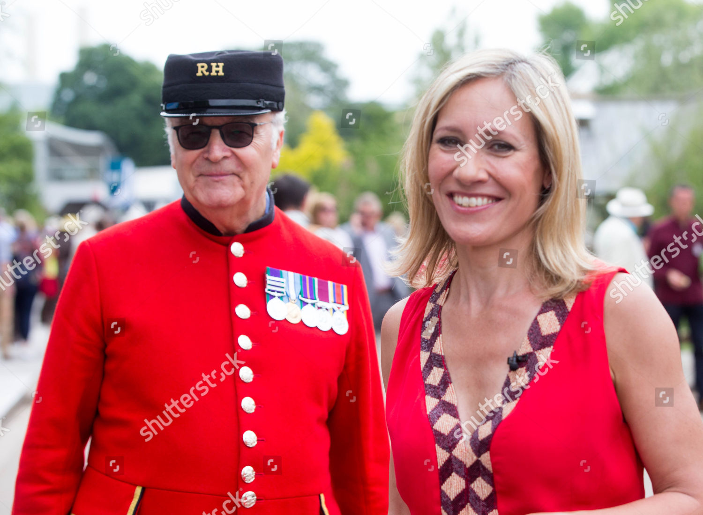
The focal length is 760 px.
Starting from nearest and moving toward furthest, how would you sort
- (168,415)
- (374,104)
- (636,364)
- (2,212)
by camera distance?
(636,364)
(168,415)
(2,212)
(374,104)

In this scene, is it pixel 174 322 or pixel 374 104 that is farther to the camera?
pixel 374 104

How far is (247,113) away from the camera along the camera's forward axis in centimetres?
239

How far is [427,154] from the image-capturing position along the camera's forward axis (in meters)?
2.12

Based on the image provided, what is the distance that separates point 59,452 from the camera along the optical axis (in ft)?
7.30

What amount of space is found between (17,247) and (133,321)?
447 inches

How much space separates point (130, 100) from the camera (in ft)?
155

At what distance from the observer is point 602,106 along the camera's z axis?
31.8 m

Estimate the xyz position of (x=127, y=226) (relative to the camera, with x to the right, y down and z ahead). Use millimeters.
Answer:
(-734, -102, 2475)

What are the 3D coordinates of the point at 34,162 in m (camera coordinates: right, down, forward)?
(-16.82, -5.06, 40.12)

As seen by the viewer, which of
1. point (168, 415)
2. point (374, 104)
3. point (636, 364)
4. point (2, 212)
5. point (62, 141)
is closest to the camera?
point (636, 364)

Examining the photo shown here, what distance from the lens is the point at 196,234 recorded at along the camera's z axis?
2459 millimetres

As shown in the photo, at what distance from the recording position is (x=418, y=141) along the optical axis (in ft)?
6.96

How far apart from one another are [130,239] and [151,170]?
24.1m

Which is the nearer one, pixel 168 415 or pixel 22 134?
pixel 168 415

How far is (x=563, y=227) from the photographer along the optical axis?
1.95 meters

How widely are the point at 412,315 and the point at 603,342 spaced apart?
0.62 meters

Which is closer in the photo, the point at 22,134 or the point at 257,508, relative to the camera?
the point at 257,508

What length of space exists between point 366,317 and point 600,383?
1.06 meters

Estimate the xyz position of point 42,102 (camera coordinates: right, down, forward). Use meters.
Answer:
(-29.05, -14.58, 71.19)

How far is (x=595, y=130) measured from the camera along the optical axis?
105ft

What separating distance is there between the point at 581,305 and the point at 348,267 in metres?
1.01

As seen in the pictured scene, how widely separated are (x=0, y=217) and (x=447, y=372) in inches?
440
